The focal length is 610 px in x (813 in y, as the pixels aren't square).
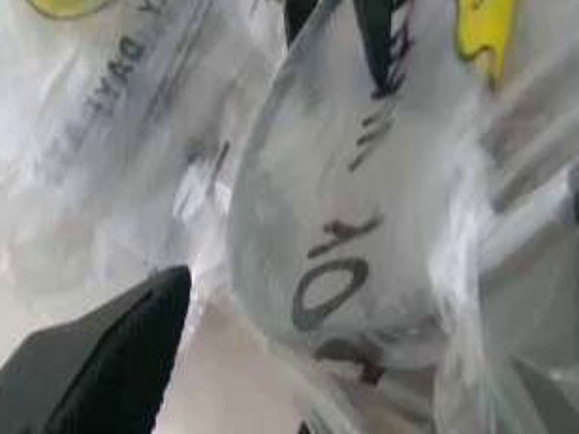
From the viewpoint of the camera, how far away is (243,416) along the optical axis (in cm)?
50.2

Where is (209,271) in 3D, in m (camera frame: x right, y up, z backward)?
(-0.050, -0.027, -0.406)

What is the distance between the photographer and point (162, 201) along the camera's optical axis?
405mm

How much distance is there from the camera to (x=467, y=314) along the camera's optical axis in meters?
0.148

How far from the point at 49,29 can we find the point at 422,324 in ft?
1.010

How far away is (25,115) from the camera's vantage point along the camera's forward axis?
1.248 ft

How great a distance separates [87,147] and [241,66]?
115mm

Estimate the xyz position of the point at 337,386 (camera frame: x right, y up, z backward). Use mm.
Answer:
(15, -40, -191)

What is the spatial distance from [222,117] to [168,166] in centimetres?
4.9

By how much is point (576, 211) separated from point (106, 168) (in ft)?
1.018

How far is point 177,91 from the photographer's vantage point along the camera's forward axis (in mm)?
425

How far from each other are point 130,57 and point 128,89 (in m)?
0.017

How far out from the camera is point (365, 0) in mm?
282

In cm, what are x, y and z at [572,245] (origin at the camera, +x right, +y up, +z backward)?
(7.1, -0.5, -14.6)

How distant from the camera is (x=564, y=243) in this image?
5.71 inches

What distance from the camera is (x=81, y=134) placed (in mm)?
392

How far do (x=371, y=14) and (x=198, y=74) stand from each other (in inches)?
7.22

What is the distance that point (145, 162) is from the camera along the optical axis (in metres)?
0.405
